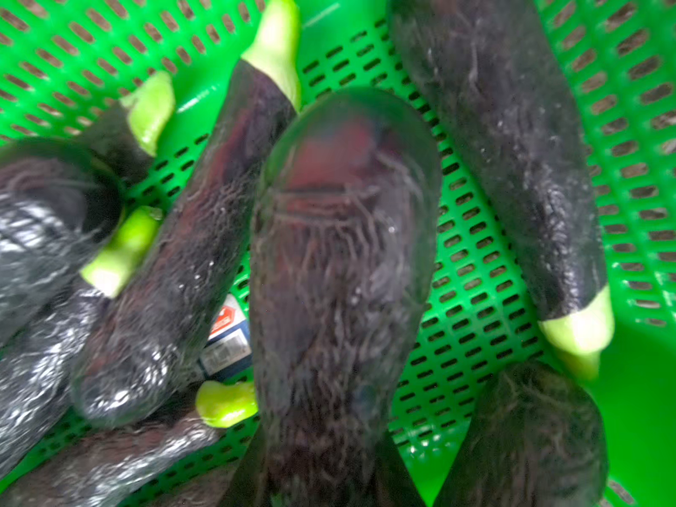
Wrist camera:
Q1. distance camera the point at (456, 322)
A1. about 14.4 centimeters

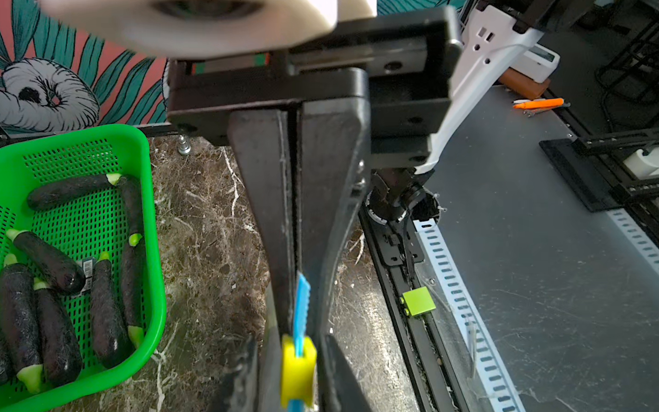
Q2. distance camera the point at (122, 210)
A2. about 50.5 centimeters

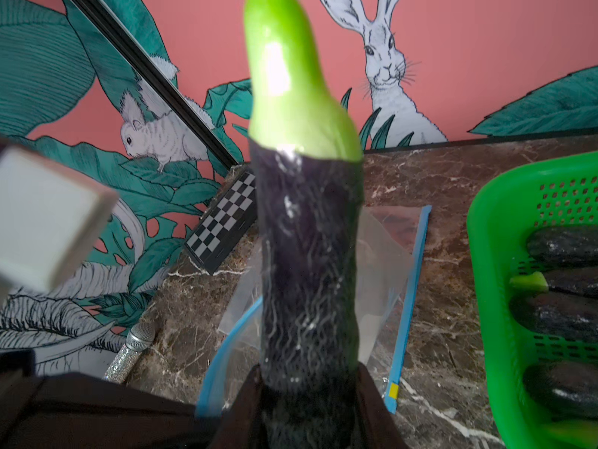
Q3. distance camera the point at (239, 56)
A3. about 50.8 centimeters

